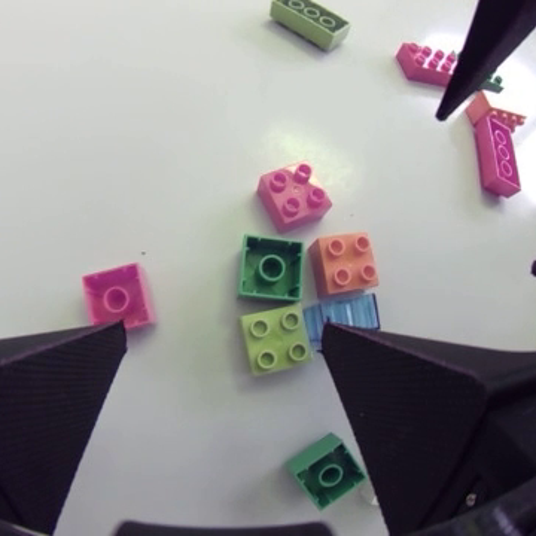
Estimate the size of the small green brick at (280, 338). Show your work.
Physical span ≈ 3.1 cm
Edge pixels: (246, 346), (306, 333)
Span in pixels = √((306 - 246)² + (346 - 333)²) = 61 px
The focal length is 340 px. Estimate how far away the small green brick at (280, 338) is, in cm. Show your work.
Distance from the camera = focal length × physical span / span in pixels = 340 × 3.1 / 61 = 17.3 cm
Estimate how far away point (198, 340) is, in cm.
17.8
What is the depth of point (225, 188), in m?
0.203
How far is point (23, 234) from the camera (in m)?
0.192
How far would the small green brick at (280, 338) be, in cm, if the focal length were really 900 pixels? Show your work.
Distance from the camera = focal length × physical span / span in pixels = 900 × 3.1 / 61 = 45.7 cm
